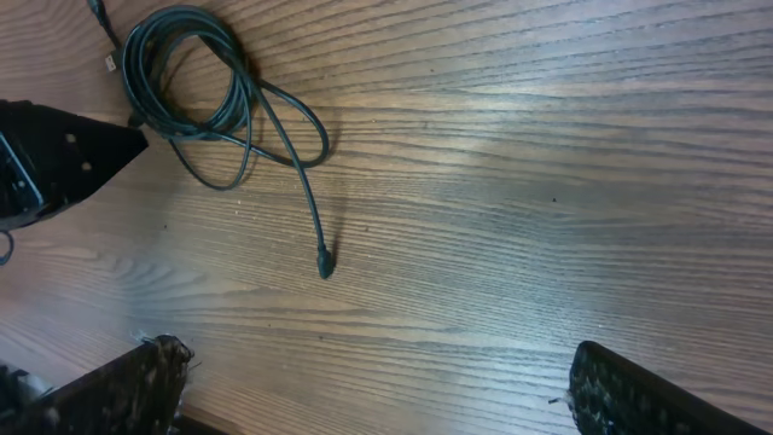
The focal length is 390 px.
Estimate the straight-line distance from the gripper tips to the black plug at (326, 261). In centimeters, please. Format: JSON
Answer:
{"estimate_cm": 22.1}
